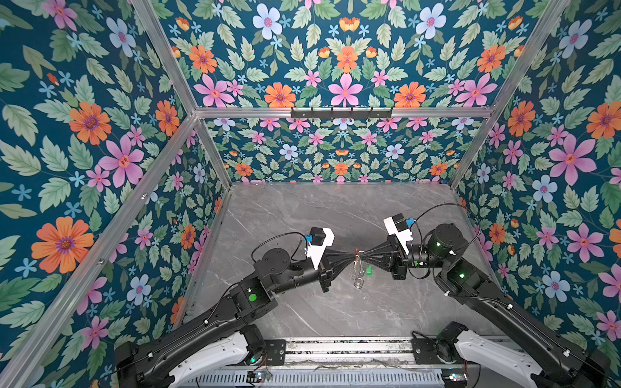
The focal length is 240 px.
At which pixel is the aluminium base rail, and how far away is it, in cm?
(383, 351), 77.1 cm
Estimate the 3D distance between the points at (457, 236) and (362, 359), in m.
0.513
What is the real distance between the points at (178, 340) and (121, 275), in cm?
37.3
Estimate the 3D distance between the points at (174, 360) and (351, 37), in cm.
95.2
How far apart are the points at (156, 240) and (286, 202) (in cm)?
53.2
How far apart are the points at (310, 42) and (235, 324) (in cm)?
83.3
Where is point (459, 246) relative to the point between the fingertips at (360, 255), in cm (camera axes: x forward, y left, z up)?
-9.9, -18.9, 4.0
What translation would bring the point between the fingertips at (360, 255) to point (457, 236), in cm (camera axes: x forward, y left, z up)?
-8.0, -19.5, 5.9
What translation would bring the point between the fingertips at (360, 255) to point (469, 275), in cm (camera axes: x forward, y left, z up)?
-6.4, -23.0, -3.0
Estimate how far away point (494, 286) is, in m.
0.501
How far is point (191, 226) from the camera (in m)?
0.973
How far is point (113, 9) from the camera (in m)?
0.617
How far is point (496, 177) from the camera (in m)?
0.963
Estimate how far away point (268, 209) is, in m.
1.129
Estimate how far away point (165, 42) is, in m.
0.764
